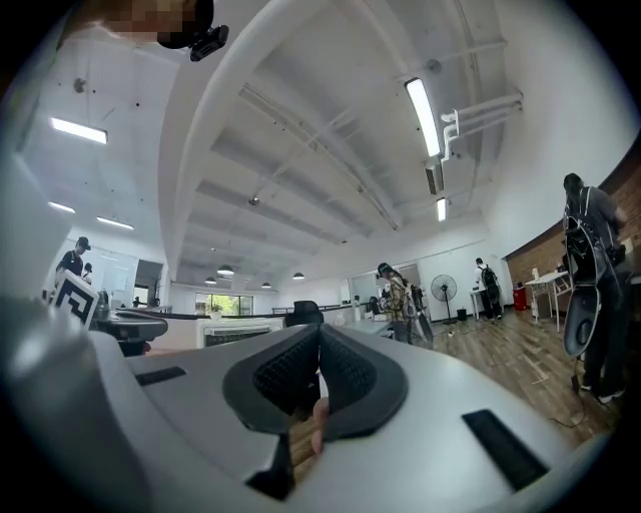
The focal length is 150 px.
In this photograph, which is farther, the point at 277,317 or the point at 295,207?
the point at 295,207

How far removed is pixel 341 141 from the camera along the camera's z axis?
2108mm

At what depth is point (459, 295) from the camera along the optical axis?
134.75 inches

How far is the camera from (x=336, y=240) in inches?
238.65

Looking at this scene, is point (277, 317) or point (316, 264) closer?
point (277, 317)

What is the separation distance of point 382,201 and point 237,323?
12.525ft

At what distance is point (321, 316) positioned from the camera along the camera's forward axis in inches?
69.75

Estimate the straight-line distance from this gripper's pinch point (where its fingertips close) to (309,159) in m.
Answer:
2.98

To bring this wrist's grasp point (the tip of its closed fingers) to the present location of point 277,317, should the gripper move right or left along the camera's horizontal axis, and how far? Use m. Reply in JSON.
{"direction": "left", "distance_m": 0.450}

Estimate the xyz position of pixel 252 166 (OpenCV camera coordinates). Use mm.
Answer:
(-1256, -1569, 2444)

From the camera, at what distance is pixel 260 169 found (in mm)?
2564

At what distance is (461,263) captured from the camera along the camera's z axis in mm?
3530

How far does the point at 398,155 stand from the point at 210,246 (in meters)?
6.25

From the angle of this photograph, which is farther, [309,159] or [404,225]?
[404,225]

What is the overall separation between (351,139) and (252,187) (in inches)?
91.50

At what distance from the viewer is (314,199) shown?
11.821 feet

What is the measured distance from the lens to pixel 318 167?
2.72 m

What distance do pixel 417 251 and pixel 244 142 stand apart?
535.1 cm

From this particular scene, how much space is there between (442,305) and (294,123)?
5.59m

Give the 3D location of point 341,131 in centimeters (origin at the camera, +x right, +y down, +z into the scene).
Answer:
(30.2, -183.1, 194.6)

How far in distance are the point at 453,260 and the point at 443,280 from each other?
2.278ft

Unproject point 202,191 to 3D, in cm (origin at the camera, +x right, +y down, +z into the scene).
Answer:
(-269.2, -136.9, 280.7)

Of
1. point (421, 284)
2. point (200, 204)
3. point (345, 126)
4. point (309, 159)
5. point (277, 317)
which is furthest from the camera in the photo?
point (421, 284)

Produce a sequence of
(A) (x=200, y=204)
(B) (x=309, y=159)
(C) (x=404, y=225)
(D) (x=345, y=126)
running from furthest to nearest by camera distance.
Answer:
(C) (x=404, y=225)
(A) (x=200, y=204)
(B) (x=309, y=159)
(D) (x=345, y=126)

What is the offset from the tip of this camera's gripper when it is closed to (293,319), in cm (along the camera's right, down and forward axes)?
(-29.0, 68.1, 145.8)

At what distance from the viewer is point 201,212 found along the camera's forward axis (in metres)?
3.54

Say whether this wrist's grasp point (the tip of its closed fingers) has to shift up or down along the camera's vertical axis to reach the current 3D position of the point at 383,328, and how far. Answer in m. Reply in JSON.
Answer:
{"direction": "down", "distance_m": 0.830}
